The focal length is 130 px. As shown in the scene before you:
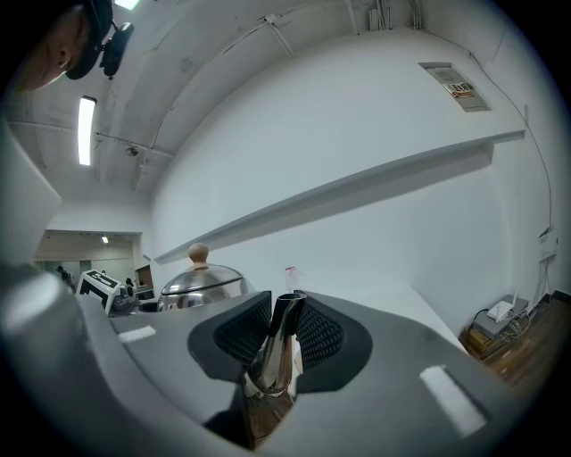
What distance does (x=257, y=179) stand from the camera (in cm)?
90.9

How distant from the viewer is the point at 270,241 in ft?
3.36

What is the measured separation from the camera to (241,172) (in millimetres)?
982

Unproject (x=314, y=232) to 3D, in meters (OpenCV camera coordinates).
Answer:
(0.189, 0.042, 0.883)

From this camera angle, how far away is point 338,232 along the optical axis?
32.09 inches

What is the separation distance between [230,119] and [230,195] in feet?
2.86

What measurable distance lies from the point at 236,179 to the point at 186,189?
91.1 cm

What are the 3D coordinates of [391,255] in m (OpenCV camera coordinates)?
(0.621, 0.175, 0.671)

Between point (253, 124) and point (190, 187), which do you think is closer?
point (253, 124)

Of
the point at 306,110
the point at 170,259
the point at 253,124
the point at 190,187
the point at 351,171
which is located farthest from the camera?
the point at 170,259

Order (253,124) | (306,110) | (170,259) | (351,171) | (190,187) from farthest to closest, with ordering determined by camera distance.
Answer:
(170,259) > (190,187) > (253,124) > (306,110) > (351,171)

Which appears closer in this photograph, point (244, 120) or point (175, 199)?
point (244, 120)

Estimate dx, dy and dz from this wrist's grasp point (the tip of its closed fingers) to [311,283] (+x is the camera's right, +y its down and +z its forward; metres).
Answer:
(0.184, 0.340, 0.771)

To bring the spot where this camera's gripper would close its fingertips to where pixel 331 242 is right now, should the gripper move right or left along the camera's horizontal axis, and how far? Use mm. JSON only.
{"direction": "right", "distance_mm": 297}

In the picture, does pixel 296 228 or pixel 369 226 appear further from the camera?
pixel 296 228

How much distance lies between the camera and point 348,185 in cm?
79.4

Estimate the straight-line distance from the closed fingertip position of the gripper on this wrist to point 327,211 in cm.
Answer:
80.7

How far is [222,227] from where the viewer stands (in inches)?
42.78

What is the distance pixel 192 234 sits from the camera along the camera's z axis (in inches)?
49.72

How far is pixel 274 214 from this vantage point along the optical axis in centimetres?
101.9

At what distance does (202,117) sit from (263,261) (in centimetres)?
205.3

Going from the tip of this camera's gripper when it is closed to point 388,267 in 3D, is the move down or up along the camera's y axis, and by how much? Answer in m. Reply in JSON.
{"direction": "down", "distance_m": 0.192}

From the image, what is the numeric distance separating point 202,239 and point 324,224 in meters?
1.28

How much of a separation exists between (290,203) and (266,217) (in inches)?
9.27

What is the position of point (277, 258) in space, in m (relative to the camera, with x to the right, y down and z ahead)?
(-0.061, 0.242, 0.995)

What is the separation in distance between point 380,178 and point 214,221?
128.6 centimetres

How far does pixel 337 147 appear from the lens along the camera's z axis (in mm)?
686
